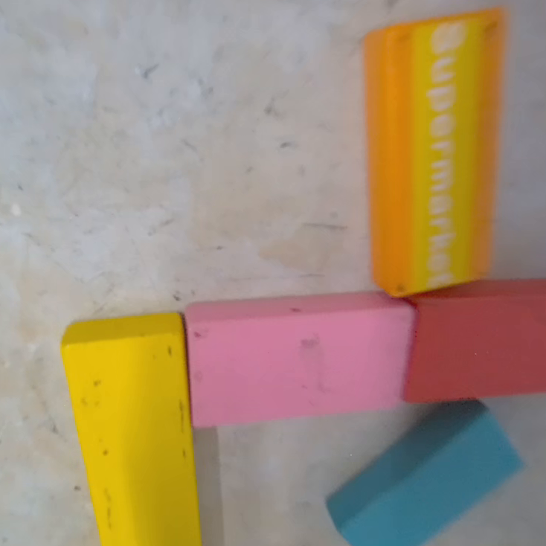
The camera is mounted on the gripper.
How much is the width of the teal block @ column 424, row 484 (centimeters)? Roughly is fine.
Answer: 3
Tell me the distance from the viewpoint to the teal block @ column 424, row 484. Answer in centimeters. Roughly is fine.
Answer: 16
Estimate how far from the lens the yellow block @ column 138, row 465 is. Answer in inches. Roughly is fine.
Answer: 5
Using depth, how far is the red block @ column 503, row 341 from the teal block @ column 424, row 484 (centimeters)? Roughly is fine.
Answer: 5
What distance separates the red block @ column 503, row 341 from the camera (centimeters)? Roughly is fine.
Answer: 14
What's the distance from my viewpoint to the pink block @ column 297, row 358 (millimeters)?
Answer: 129
